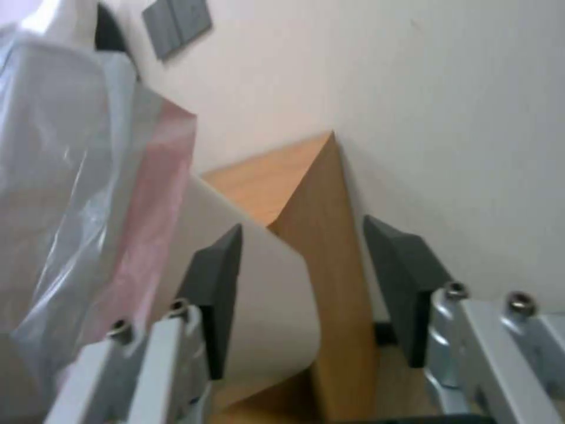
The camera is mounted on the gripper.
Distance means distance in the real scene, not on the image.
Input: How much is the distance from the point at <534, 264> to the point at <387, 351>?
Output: ~336 mm.
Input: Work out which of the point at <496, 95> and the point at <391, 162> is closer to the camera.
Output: The point at <496, 95>.
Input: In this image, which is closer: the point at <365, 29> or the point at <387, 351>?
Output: The point at <365, 29>.
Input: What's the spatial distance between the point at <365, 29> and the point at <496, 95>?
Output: ~244 mm.
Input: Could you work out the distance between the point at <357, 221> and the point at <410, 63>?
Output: ~269 mm.
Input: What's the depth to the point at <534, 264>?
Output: ~559 mm.
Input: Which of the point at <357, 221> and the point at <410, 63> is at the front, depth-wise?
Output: The point at <410, 63>.
